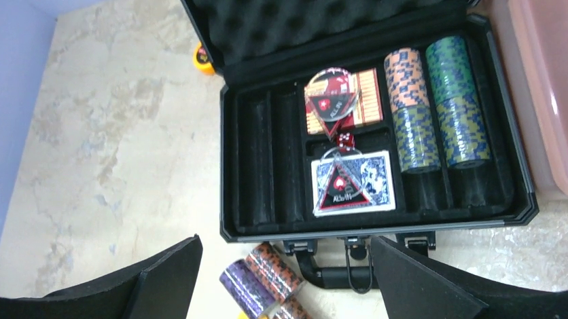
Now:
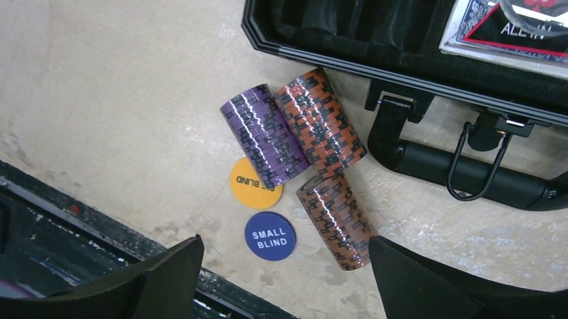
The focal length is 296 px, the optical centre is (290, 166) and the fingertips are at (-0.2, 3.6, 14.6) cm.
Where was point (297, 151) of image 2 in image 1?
[265, 292]
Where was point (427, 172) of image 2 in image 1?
[340, 283]
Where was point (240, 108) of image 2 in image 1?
[228, 275]
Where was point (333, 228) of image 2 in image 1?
out of view
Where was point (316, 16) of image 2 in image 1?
[258, 218]
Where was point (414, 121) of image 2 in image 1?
[313, 255]
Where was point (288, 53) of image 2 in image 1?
[242, 240]
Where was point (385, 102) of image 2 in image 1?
[295, 250]
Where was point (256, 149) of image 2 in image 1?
[240, 298]
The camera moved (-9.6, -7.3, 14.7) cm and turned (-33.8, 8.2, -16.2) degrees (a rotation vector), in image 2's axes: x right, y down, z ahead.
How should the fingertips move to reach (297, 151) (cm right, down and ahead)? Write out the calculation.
Match in image 1: (265, 292)
Lens distortion: small
Without the rotation = (265, 292) rotated by (33.8, -8.2, 16.2) degrees = (215, 95)
Shift in x = 215 - 297 = -82 px
Pixels from centre = 215 - 290 = -75 px
Depth = (focal length × move right - pixels from centre × move ahead) / shift = (296 × (-9.6) - (-75) × 14.7) / (-82) = (-2841.6 - (-1102.5)) / (-82) = -1739.1 / (-82) = 21.2 cm
Right of the camera = (x - centre x) × depth / focal length = (297 - 290) × 21.2 / 296 = 0.5 cm
Down from the camera = (y - centre y) × depth / focal length = (151 - 166) × 21.2 / 296 = -1.1 cm
From the fingertips = (right, down, depth) - fingertips = (0.5, -1.1, 21.2) - (-0.2, 3.6, 14.6) = (0.7, -4.7, 6.6) cm
Between the fingers? no
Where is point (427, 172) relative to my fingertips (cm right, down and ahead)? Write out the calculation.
Match in image 1: (340, 283)
Lens distortion: small
Without the rotation = (340, 283) rotated by (33.8, -8.2, 16.2) degrees = (287, 106)
Shift in x = 287 - 427 = -140 px
Pixels from centre = 287 - 290 = -3 px
Depth = (focal length × move right - pixels from centre × move ahead) / shift = (296 × (-9.6) - (-3) × 14.7) / (-140) = (-2841.6 - (-44.1)) / (-140) = -2797.5 / (-140) = 20.0 cm
Right of the camera = (x - centre x) × depth / focal length = (427 - 290) × 20.0 / 296 = 9.3 cm
Down from the camera = (y - centre y) × depth / focal length = (172 - 166) × 20.0 / 296 = 0.4 cm
From the fingertips = (right, down, depth) - fingertips = (9.3, 0.4, 20.0) - (-0.2, 3.6, 14.6) = (9.5, -3.2, 5.4) cm
Between the fingers? no
